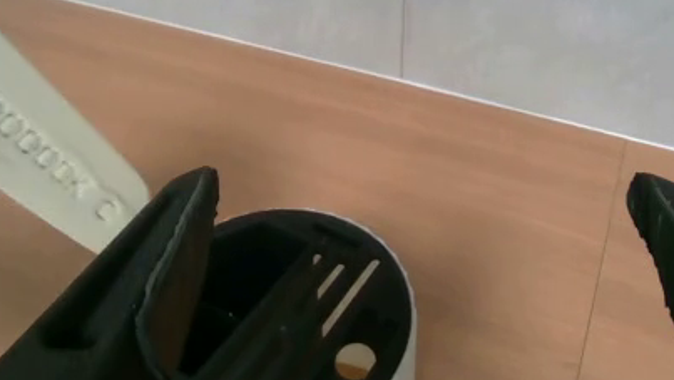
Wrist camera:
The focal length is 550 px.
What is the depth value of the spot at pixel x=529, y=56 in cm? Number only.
64.7
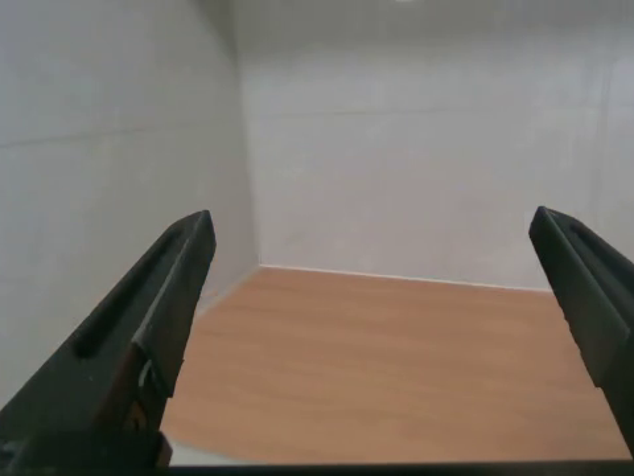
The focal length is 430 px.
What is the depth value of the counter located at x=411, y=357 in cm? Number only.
72.4
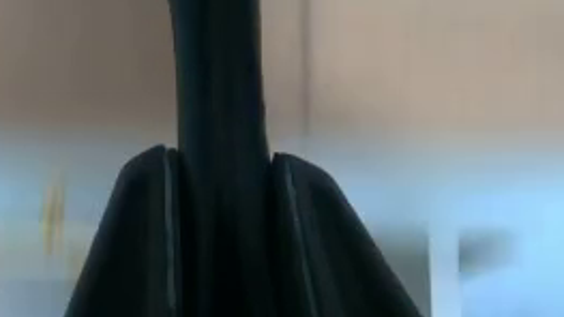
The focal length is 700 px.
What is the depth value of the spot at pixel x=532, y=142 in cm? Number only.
18.5
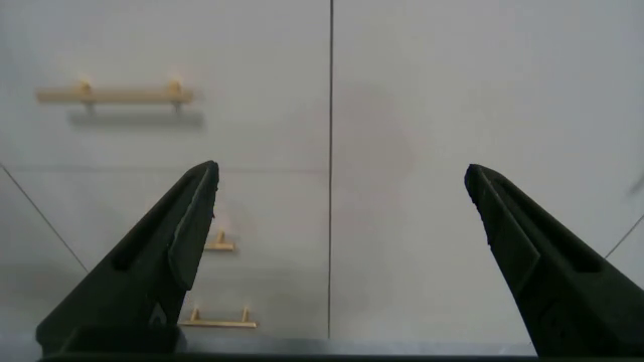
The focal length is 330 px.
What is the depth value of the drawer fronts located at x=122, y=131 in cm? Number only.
34.6
